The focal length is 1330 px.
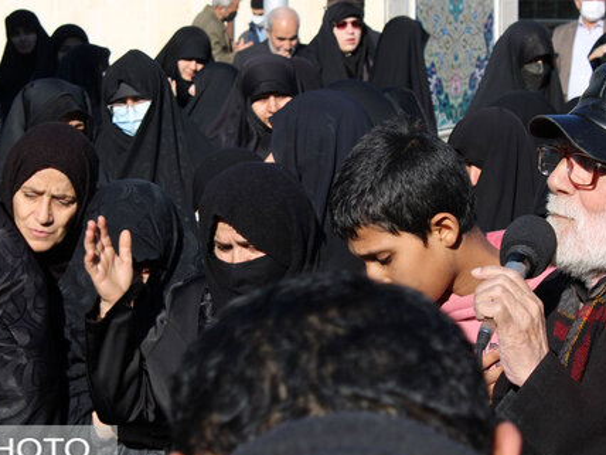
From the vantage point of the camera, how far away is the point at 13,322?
341cm

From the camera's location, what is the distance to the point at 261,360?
3.44ft

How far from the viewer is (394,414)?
3.33 feet

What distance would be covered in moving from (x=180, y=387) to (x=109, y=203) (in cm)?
283

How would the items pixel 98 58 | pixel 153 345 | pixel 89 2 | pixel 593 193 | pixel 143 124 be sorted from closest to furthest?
pixel 593 193
pixel 153 345
pixel 143 124
pixel 98 58
pixel 89 2

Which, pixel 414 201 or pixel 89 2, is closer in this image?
pixel 414 201

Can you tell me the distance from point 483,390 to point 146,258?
106 inches

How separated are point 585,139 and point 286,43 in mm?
6158

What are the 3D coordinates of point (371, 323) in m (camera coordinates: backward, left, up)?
(-1.06, -0.05, -0.08)

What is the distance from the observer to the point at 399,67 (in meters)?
8.62

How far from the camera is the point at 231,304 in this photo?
115 cm

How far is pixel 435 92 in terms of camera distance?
1059 centimetres

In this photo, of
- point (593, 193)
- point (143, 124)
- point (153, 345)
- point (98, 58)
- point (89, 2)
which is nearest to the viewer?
point (593, 193)

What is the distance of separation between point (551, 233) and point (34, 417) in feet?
5.24

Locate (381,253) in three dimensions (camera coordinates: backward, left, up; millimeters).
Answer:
(-2605, -154, -50)

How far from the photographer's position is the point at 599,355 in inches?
83.2

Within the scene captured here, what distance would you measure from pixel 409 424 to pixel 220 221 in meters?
2.31

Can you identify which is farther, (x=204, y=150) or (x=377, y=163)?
(x=204, y=150)

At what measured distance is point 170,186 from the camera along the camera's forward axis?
18.8ft

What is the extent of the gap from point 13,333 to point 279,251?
750 mm

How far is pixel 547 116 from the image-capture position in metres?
2.30

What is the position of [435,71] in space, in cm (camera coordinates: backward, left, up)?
(-1067, -106, 125)

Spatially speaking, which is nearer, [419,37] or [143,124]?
[143,124]
